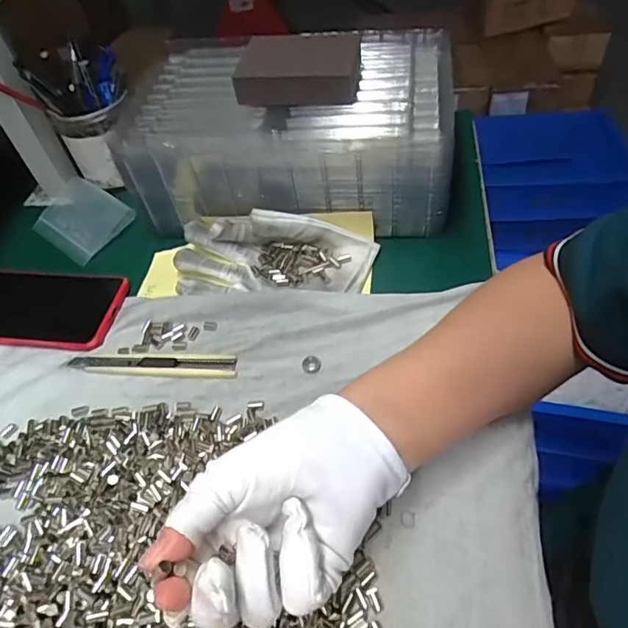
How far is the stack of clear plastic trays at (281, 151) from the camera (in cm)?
47.4
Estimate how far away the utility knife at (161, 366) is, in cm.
39.2
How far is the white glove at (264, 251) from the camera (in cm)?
43.1
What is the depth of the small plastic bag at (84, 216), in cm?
50.8
